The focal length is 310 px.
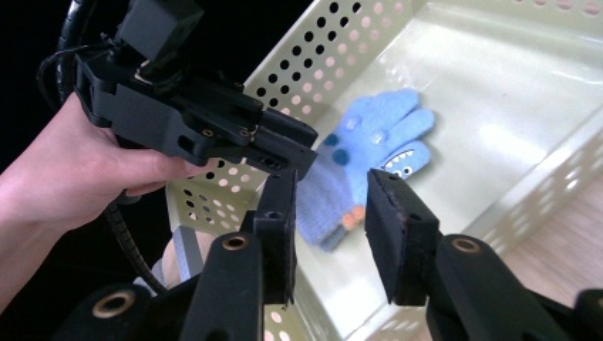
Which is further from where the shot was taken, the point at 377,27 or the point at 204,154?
the point at 377,27

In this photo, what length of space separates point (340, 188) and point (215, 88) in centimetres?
11.1

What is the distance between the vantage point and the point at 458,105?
22.2cm

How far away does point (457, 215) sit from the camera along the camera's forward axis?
19.2cm

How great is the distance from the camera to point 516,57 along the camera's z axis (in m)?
0.21

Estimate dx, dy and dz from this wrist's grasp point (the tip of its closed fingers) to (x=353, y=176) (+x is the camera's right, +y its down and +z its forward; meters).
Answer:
(0.029, -0.002, 0.110)

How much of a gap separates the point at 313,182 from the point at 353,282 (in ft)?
0.25

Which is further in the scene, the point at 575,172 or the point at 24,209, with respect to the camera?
the point at 24,209

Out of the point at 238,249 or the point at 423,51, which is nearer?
the point at 238,249

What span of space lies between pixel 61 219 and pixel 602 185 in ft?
1.00

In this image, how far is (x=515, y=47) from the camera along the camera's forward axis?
0.701ft

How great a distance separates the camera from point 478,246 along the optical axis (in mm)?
68

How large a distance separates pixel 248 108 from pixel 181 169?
6.1 cm

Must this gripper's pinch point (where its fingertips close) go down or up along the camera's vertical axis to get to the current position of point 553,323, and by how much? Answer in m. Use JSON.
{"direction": "down", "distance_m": 0.017}

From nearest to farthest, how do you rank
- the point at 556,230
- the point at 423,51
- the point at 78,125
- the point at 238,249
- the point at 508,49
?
the point at 238,249 → the point at 556,230 → the point at 78,125 → the point at 508,49 → the point at 423,51

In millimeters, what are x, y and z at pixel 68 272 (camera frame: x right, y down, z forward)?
(-854, 375, 1129)

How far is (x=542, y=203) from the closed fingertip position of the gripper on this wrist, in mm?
103

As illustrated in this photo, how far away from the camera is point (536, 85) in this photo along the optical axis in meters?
0.19

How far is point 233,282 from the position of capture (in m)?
0.06

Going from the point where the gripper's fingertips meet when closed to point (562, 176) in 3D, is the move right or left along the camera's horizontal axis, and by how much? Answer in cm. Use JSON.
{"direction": "right", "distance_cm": 9.9}

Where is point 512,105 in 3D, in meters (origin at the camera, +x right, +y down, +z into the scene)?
(0.137, -0.042, 0.198)

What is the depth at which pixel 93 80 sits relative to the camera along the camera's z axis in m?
0.15

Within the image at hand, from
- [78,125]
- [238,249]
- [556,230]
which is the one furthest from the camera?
[78,125]

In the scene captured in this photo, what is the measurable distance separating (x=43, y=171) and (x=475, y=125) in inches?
10.54

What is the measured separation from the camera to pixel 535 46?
0.672ft

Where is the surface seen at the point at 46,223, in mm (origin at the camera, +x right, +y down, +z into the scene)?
(-159, 33, 191)

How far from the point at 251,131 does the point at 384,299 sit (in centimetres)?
13.6
